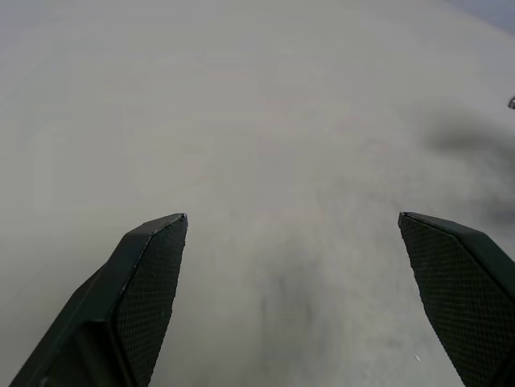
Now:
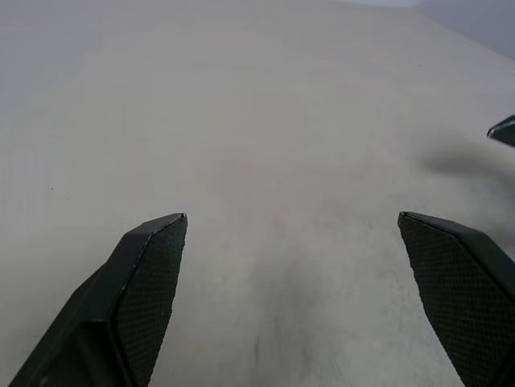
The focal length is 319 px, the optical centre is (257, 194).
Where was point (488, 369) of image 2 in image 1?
on the gripper
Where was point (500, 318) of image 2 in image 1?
on the gripper
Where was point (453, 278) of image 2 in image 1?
on the gripper
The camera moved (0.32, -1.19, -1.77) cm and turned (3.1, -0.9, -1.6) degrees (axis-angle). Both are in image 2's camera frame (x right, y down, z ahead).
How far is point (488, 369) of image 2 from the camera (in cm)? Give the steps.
In image 1: it moves with the camera, so can't triangulate
Depth ≈ 6.5 cm
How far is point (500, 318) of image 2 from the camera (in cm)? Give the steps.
In image 1: it moves with the camera, so can't triangulate
Depth ≈ 6.1 cm
